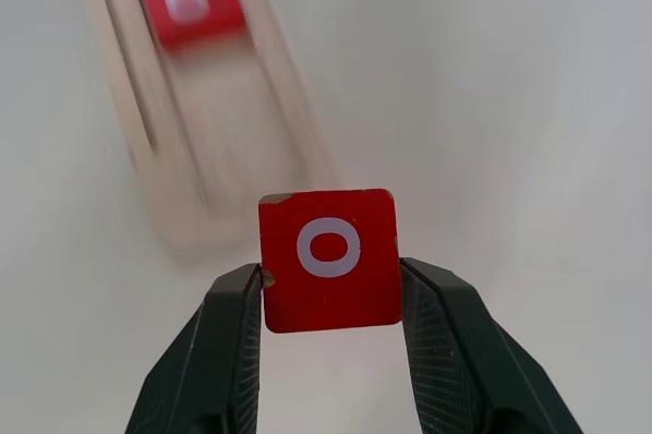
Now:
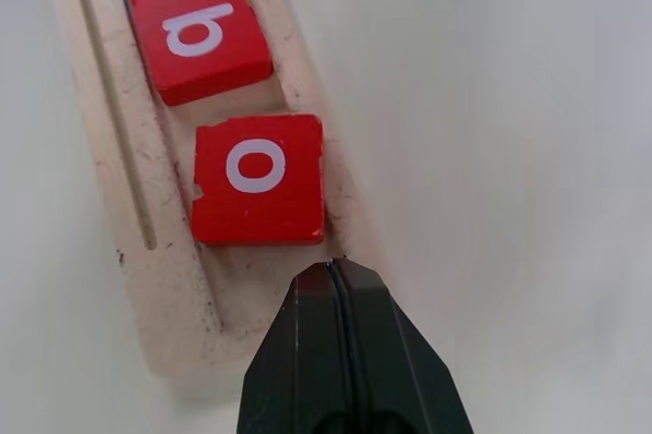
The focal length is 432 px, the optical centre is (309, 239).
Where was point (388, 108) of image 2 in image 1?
[337, 71]
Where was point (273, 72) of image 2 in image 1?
[248, 43]
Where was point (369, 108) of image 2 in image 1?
[322, 71]
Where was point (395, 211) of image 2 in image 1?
[342, 145]
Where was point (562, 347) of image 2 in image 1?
[464, 239]
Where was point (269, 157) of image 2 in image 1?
moved
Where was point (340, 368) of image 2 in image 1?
on the gripper
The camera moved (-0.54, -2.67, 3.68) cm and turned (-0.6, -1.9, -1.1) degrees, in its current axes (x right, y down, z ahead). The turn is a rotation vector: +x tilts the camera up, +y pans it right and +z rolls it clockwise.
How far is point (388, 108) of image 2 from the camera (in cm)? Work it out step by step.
In image 1: (337, 71)
Lens distortion: small
Without the rotation = (337, 71) rotated by (0.6, 1.9, 1.1) degrees = (355, 66)
Disparity in y = 66 - 108 = -42 px
Pixels from centre = 66 - 239 = -173 px
Depth = (focal length * move down - pixels from centre * move ahead) / disparity = (432 * (-2.67) - (-173) * 3.68) / (-42) = (-1153.44 - (-636.64)) / (-42) = -516.8 / (-42) = 12.3 cm
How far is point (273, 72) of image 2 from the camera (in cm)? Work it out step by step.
In image 1: (248, 43)
Lens distortion: small
Without the rotation = (248, 43) rotated by (0.6, 1.9, 1.1) degrees = (266, 37)
Disparity in y = 37 - 72 = -35 px
Pixels from centre = 37 - 239 = -202 px
Depth = (focal length * move down - pixels from centre * move ahead) / disparity = (432 * (-2.67) - (-202) * 3.68) / (-35) = (-1153.44 - (-743.36)) / (-35) = -410.08 / (-35) = 11.7 cm
